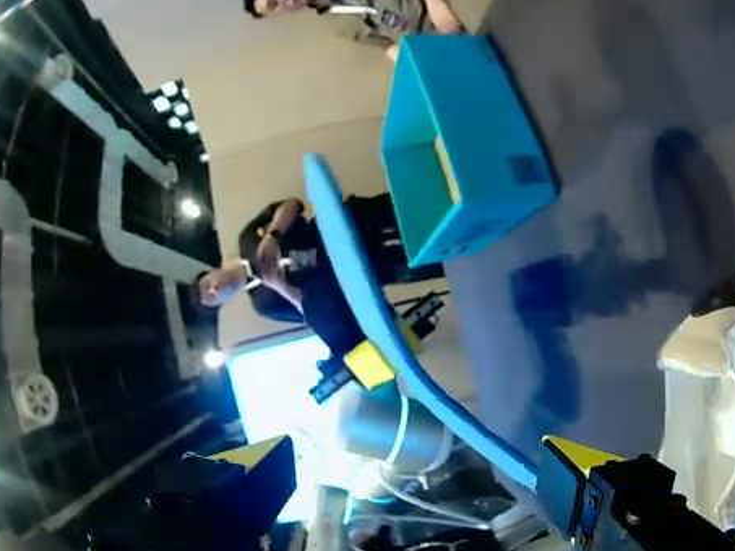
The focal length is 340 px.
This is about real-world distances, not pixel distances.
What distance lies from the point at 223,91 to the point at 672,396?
2534 mm

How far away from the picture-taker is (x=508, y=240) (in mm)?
553

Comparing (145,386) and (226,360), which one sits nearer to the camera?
(226,360)

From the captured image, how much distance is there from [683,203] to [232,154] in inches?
105.63

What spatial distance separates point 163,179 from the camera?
16.275 feet

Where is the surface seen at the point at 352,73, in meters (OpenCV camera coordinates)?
(-0.146, -1.386, 2.054)

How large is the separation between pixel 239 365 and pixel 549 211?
1.847m

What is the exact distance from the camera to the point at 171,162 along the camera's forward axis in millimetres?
5132

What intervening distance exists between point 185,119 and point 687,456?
5.886 m

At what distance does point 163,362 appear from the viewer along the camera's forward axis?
173.73 inches

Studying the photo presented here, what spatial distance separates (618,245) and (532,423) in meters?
0.438

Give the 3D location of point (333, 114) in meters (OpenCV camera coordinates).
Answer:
(-0.284, -1.204, 2.348)

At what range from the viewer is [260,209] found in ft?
7.429

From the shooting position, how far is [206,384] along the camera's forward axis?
5.202 m

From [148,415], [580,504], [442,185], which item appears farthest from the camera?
[148,415]

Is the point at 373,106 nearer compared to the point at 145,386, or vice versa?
the point at 373,106

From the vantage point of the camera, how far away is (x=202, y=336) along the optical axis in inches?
210.74

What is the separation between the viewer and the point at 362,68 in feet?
6.665

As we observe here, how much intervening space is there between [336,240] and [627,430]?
414 millimetres

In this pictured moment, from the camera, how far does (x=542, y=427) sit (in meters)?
0.535

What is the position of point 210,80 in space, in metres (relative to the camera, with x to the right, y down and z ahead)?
(-1.076, -1.307, 1.826)

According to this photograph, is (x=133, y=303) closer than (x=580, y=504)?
No

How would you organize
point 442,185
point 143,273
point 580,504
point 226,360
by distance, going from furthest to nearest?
1. point 143,273
2. point 226,360
3. point 442,185
4. point 580,504
